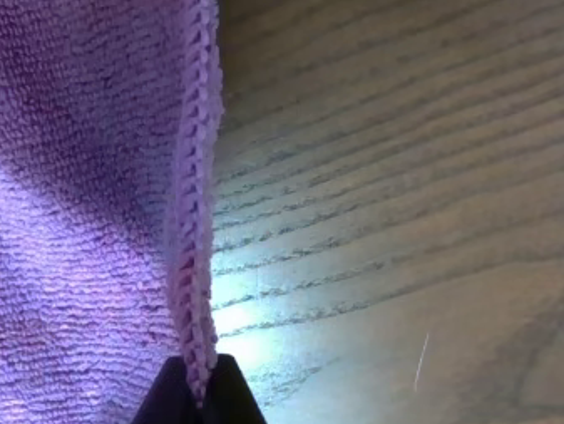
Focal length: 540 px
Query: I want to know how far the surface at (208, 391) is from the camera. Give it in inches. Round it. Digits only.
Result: 3
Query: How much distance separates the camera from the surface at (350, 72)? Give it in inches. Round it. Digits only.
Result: 5
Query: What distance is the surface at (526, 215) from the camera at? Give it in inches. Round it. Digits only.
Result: 6
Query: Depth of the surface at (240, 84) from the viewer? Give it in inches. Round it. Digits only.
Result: 5
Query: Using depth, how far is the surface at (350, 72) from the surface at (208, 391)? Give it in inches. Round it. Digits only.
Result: 3
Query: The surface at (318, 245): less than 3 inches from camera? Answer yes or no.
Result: No
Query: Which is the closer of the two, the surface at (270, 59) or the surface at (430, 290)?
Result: surface at (270, 59)
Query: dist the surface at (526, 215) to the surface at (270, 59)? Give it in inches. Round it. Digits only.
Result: 3
